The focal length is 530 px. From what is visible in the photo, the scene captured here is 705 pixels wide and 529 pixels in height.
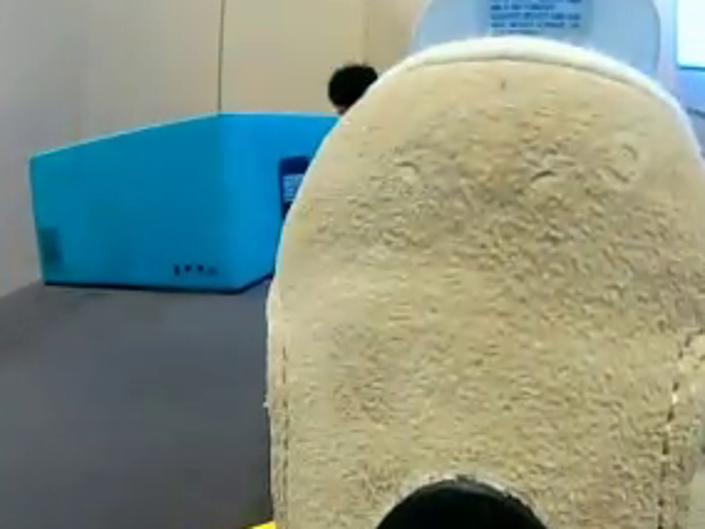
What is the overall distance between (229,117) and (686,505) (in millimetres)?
394

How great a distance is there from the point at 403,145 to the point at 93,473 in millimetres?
191

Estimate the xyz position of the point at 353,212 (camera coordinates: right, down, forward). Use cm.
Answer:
(0.0, -0.8, 7.8)

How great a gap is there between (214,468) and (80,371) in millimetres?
157

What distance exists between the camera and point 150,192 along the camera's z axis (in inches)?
16.98

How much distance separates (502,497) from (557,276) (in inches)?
1.18

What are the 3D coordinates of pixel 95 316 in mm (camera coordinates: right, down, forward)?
(-217, 36, 399)

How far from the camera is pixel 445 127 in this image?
0.232 feet

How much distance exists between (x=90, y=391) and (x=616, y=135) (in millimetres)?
283

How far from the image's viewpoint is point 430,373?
7.0cm

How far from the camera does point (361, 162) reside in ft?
0.26

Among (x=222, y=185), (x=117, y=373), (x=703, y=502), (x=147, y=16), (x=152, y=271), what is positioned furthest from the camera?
(x=147, y=16)

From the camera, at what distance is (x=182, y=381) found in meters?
0.27

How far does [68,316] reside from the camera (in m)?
0.41

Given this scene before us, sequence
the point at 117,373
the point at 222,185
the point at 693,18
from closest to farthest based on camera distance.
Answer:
the point at 117,373, the point at 222,185, the point at 693,18

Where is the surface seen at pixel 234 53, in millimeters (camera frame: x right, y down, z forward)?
(-628, -1009, 2389)

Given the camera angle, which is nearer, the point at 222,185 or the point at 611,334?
the point at 611,334

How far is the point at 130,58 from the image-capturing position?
1.98 meters

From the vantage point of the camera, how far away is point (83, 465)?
7.57 inches

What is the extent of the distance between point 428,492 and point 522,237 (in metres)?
0.04

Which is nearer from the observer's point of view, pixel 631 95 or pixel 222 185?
pixel 631 95

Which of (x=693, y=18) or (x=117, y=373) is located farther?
(x=693, y=18)

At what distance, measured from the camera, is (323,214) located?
81 mm
